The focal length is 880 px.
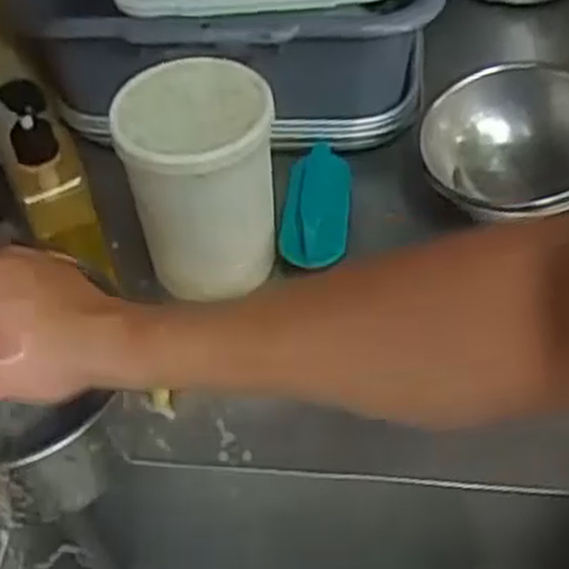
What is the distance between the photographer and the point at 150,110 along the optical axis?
0.64m

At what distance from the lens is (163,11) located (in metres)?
0.78

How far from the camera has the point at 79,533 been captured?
745 mm

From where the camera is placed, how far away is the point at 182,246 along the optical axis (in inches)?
27.08

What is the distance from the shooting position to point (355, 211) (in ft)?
2.67

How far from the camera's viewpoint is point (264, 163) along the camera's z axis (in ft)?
2.05

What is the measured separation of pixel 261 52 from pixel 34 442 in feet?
1.21

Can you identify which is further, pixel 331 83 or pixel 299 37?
pixel 331 83

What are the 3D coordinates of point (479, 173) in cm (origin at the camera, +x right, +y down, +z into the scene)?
(17.6, -10.0, 80.7)

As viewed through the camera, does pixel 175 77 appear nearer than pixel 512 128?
Yes

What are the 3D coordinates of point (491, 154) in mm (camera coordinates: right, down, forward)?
(184, -116, 797)

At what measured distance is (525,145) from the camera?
795 mm

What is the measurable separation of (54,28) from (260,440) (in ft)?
1.28

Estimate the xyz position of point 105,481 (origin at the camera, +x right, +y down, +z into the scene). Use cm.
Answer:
(-13.4, 14.7, 65.1)

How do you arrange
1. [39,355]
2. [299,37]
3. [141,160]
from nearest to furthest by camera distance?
[39,355] < [141,160] < [299,37]

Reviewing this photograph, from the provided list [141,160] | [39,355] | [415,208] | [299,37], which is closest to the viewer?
[39,355]

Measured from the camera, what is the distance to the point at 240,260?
0.71 meters

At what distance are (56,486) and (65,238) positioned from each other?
19.0 cm

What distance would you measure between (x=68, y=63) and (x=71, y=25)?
1.86 inches

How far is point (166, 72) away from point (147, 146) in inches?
3.09

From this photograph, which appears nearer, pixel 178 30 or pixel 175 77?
pixel 175 77

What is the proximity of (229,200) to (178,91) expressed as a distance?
90 mm

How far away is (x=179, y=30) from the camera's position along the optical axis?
73.4 centimetres
